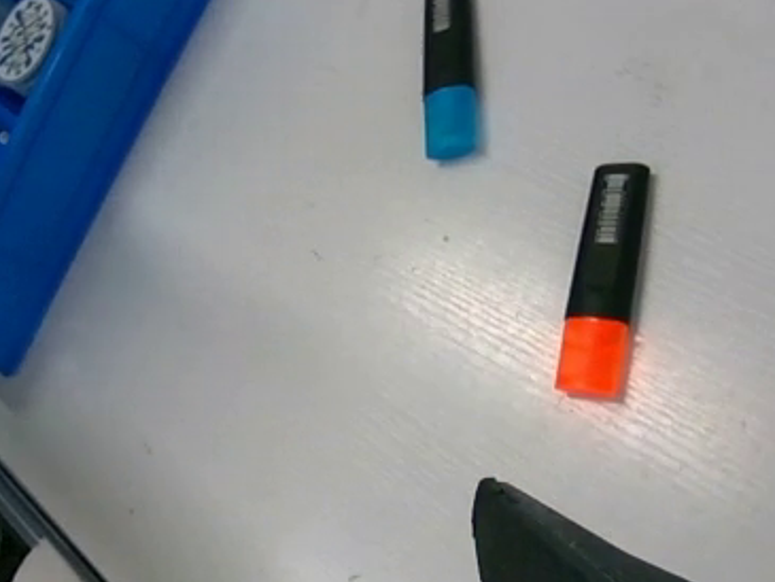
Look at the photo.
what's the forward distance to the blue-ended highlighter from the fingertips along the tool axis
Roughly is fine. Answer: 33 cm
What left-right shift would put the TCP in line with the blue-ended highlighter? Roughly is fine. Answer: right by 10 cm
